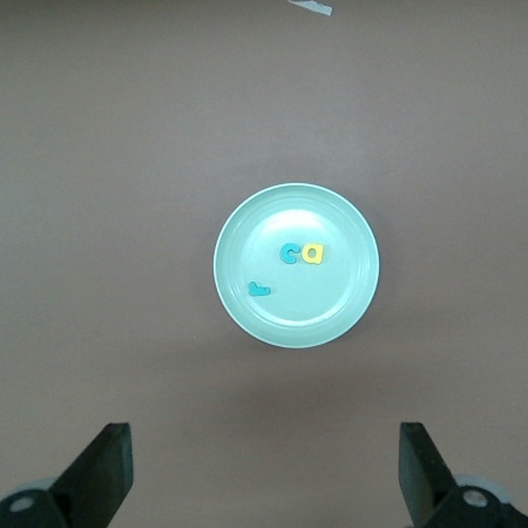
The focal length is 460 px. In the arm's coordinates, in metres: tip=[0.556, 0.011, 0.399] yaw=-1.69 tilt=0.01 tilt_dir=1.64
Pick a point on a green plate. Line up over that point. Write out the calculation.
Green plate: at (296, 255)
Spot straight below the gripper: (292, 281)
Offset right in the image ≈ 0.005 m
Offset up in the image ≈ 0.033 m
Image right, in the arm's axes = (cos(yaw), sin(yaw)) = (cos(-1.69), sin(-1.69)) = (-0.119, -0.993)
Image up, in the arm's axes = (-sin(yaw), cos(yaw)) = (0.993, -0.119)
Move = offset right × image right + offset up × image up = 0.005 × (-0.119, -0.993) + 0.033 × (0.993, -0.119) = (0.032, -0.009) m
Target = tip + move = (0.556, 0.011) + (0.032, -0.009) = (0.588, 0.002) m
Length of the move = √(0.032² + (-0.009)²) = 0.033 m
Lined up to begin with (within 0.02 m)? 0.033 ≥ 0.02, so no
